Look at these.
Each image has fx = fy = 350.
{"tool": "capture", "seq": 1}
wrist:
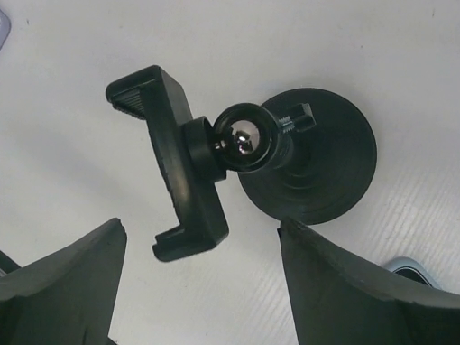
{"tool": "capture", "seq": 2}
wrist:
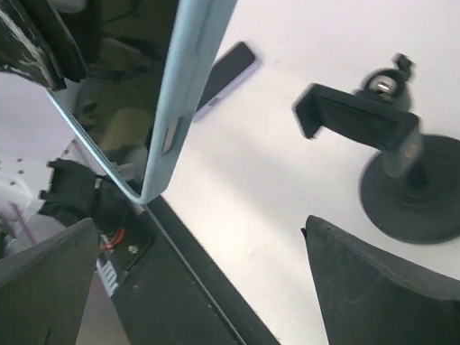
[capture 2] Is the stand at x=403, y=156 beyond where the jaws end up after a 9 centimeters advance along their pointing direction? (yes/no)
No.

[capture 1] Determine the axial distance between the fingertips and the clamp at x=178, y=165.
0.6 centimeters.

